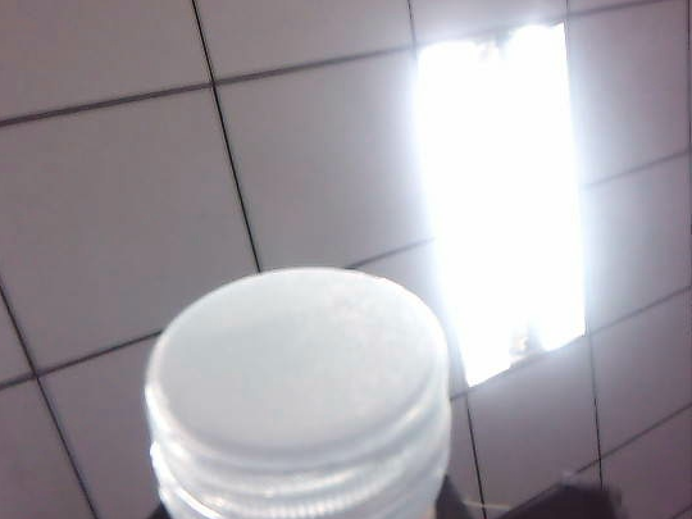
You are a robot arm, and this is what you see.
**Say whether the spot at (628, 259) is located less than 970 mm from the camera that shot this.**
No

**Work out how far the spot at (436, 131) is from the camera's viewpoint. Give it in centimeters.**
174.9 cm

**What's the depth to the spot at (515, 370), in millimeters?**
2075 mm

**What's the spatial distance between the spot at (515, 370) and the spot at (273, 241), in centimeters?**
103.0 cm

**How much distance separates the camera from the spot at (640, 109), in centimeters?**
204.6 cm

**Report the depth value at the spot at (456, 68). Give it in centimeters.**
173.2 cm

